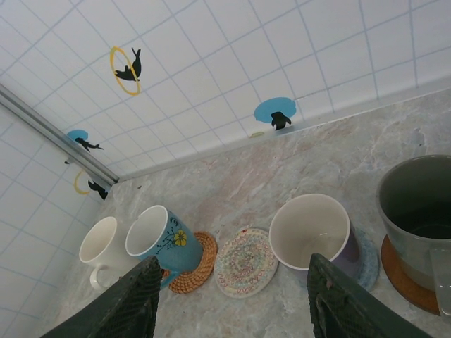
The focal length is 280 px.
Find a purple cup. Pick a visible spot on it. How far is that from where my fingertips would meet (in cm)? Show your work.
Where the fingertips would meet: pixel (234, 270), depth ≈ 9.5 cm
Purple cup: pixel (312, 224), depth ≈ 34.1 cm
Ahead = object depth − fingertip depth = 34.1 − 9.5 = 24.6 cm
Right of the fingertips ≈ 10.2 cm
Down from the fingertips ≈ 3.4 cm
Total distance = √(ahead² + right² + down²) = √(24.6² + 10.2² + 3.4²) = 26.8 cm
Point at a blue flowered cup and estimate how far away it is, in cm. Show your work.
Position in the image: (156, 225)
Edge pixels: (137, 220), (188, 271)
Size in pixels = √((188 − 137)² + (271 − 220)²) = 72 px
Real size ≈ 11.3 cm
Distance from the camera = focal length × real size / size in pixels = 280 × 11.3 / 72 = 43.9 cm
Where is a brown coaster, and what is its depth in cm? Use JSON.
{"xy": [421, 297], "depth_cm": 26.5}
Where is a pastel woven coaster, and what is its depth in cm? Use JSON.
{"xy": [246, 263], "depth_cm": 40.0}
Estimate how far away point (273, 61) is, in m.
0.487
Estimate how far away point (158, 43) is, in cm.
50.1
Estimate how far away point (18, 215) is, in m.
0.650
